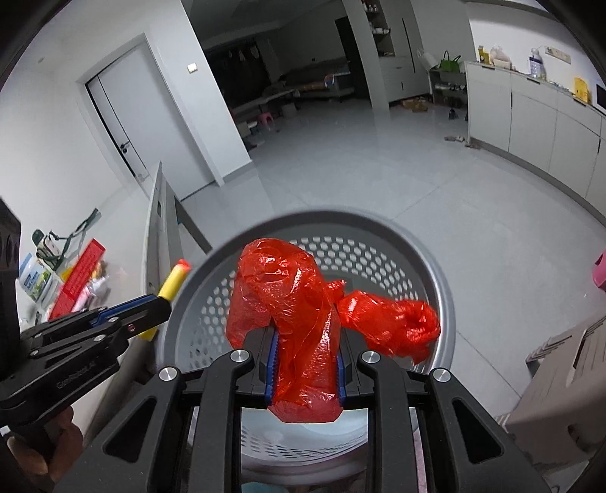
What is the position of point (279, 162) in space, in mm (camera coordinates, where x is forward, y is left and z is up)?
(2235, 252, 977)

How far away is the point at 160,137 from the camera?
189.5cm

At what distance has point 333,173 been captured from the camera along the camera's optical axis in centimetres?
178.0

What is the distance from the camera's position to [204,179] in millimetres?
2419

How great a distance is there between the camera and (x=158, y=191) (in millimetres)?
561

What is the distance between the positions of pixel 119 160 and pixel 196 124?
936mm

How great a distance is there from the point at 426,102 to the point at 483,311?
3.372 m

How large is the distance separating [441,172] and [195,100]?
87.47 inches

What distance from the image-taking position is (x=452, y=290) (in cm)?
85.8

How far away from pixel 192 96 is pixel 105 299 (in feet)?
7.328

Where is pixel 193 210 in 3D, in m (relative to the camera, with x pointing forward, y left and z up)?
(2.130, 1.110, 0.483)

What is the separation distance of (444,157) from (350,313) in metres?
2.015

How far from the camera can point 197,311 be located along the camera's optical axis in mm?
242

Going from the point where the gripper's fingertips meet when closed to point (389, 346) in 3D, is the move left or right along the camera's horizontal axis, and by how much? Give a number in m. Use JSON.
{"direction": "right", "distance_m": 0.041}

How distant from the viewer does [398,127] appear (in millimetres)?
2177

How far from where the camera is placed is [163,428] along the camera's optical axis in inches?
1.63

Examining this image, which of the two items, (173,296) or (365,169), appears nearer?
(173,296)

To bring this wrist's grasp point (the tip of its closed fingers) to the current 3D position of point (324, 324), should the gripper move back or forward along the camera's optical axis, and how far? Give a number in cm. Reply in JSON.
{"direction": "back", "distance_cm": 4.0}

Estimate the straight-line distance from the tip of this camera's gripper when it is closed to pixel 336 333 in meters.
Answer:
0.043

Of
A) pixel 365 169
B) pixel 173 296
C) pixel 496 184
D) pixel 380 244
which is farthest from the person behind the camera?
pixel 365 169

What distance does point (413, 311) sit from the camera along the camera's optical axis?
0.115 meters

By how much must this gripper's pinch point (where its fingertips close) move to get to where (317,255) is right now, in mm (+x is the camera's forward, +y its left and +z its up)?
(165, -17, 40)

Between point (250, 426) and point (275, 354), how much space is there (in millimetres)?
188

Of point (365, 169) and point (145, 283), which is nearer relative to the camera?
point (145, 283)

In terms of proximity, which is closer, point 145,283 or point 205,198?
point 145,283

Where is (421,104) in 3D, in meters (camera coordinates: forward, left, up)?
(2.446, -1.662, 2.174)

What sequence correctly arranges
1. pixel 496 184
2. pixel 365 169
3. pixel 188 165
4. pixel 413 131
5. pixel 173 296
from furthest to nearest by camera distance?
pixel 188 165 → pixel 413 131 → pixel 365 169 → pixel 496 184 → pixel 173 296
